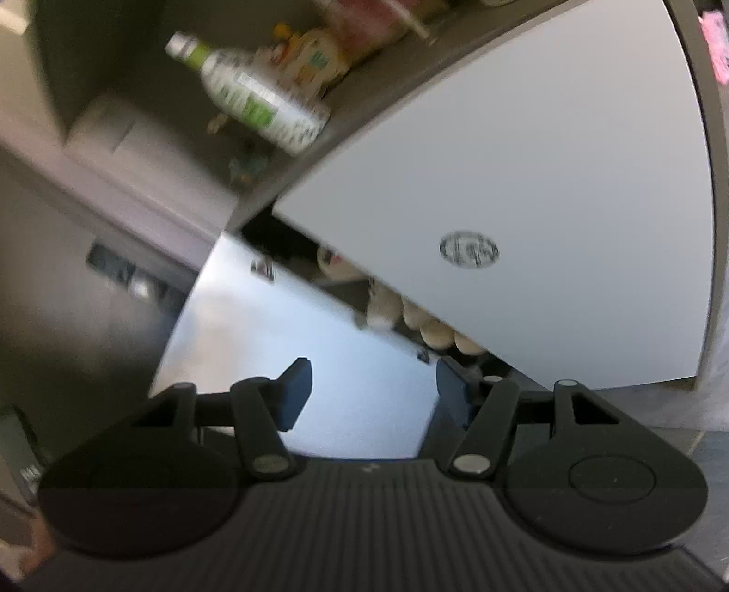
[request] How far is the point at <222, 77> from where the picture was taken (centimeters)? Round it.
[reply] I'd estimate 29 cm.
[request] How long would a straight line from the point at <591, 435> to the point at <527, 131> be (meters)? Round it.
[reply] Looks like 0.20 m.
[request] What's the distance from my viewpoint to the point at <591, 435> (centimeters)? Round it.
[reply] 6 cm, roughly.
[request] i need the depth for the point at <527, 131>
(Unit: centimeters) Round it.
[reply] I'd estimate 19 cm.
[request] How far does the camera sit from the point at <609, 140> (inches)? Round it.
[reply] I'd estimate 7 in.
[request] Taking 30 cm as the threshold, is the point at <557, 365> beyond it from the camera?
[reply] Yep
